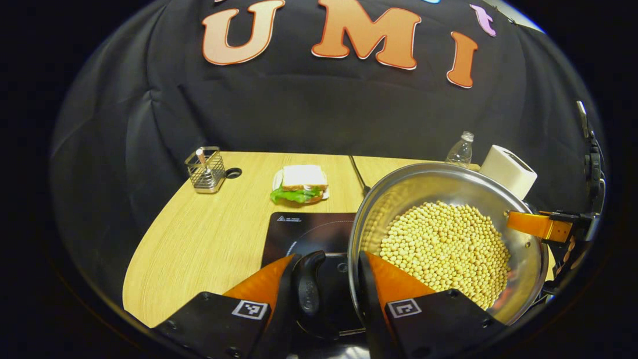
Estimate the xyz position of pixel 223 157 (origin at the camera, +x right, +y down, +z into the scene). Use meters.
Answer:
(-0.336, -0.085, 0.589)

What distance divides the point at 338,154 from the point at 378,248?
0.580 metres

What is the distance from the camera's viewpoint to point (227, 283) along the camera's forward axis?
229 mm

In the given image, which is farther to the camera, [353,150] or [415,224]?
[353,150]

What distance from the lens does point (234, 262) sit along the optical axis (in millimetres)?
270

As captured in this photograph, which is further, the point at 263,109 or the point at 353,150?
the point at 353,150

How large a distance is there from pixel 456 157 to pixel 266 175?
1.630ft

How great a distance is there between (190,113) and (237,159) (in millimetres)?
362

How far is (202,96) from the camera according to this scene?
55.5 cm

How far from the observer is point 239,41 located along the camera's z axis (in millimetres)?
424

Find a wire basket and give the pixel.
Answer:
(209,164)

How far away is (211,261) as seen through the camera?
10.24 inches

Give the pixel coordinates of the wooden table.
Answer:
(214, 240)

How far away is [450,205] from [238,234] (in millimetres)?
365

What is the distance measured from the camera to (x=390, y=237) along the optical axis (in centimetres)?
18.0

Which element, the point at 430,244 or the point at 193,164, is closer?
the point at 430,244

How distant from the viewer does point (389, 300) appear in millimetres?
68

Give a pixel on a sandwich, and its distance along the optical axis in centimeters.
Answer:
(300,183), 42.0 centimeters

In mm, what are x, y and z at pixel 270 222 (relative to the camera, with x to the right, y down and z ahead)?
(-86, 86, 311)

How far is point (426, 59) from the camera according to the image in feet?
1.475
